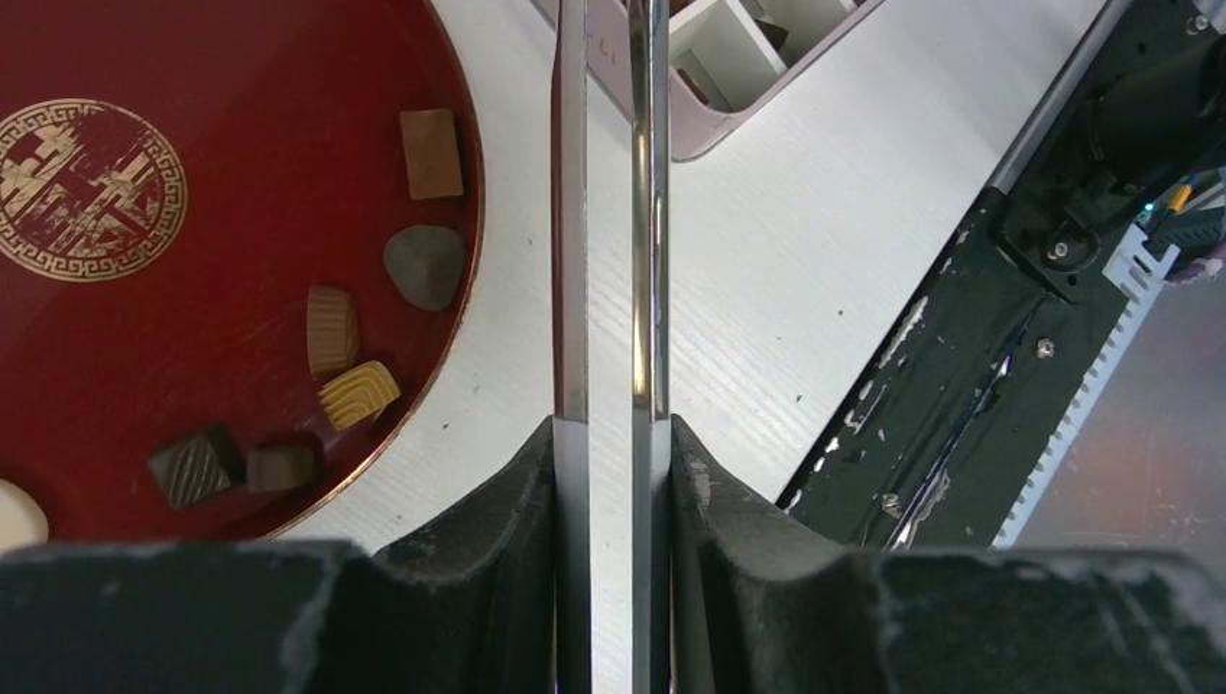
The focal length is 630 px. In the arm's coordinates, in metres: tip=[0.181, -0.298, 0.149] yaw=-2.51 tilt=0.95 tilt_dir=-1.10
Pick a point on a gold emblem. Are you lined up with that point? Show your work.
Gold emblem: pixel (91, 169)
Spot straight below the gripper: (552, 405)
Gap right in the image ~ -0.181 m
Gap up in the image ~ 0.094 m
Image right, in the arm's axes = (cos(yaw), sin(yaw)) = (cos(-2.51), sin(-2.51)) = (-0.807, -0.590)
Image up, in the arm's axes = (-sin(yaw), cos(yaw)) = (0.590, -0.807)
Move = gap right * image right + gap up * image up = -0.181 * (-0.807, -0.590) + 0.094 * (0.590, -0.807) = (0.202, 0.031) m
Target = tip + move = (0.181, -0.298) + (0.202, 0.031) = (0.383, -0.267) m
Distance to move = sqrt(0.202**2 + 0.031**2) = 0.204 m
Lined up (within 0.02 m)? 0.204 >= 0.02, so no
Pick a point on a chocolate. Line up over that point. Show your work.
Chocolate: pixel (197, 463)
Spot straight below the gripper: (552, 405)
Gap right in the image ~ -0.137 m
Gap up in the image ~ -0.019 m
Image right, in the arm's axes = (cos(yaw), sin(yaw)) = (cos(-2.51), sin(-2.51)) = (-0.807, -0.590)
Image up, in the arm's axes = (-sin(yaw), cos(yaw)) = (0.590, -0.807)
Move = gap right * image right + gap up * image up = -0.137 * (-0.807, -0.590) + (-0.019) * (0.590, -0.807) = (0.099, 0.096) m
Target = tip + move = (0.181, -0.298) + (0.099, 0.096) = (0.280, -0.202) m
Distance to move = sqrt(0.099**2 + 0.096**2) = 0.138 m
Already lined up (within 0.02 m)? 0.138 >= 0.02, so no
